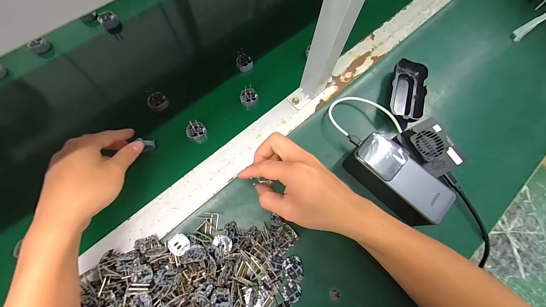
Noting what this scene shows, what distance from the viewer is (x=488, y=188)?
0.544m

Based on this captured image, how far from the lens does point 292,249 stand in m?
0.313

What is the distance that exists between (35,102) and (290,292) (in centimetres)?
102.8

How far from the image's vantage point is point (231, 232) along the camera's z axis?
1.026ft

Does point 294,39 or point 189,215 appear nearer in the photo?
point 189,215

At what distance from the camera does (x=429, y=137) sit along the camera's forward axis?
0.324m

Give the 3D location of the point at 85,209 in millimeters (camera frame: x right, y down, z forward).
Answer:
(-185, 55, 235)

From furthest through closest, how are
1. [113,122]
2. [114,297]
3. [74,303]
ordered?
1. [113,122]
2. [114,297]
3. [74,303]

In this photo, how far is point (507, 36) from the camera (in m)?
0.458

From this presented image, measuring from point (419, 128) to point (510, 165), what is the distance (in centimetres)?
32.9

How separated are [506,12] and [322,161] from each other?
1.664 feet

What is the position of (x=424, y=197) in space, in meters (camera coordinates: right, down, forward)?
(0.189, 0.054, 0.296)

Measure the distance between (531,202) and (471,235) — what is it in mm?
703

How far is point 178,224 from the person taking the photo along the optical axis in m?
0.319

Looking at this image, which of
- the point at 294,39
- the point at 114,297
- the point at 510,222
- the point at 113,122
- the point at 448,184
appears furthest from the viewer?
the point at 510,222

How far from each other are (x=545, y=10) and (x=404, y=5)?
235 mm

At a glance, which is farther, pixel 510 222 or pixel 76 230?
pixel 510 222

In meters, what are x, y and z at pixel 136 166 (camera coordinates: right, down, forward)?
(-0.196, 0.019, 0.342)

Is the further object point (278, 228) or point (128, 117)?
point (128, 117)

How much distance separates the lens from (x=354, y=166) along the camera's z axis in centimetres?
34.4

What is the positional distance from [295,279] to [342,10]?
0.311m

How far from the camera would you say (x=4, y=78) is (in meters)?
0.385

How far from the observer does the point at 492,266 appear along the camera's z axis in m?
0.722
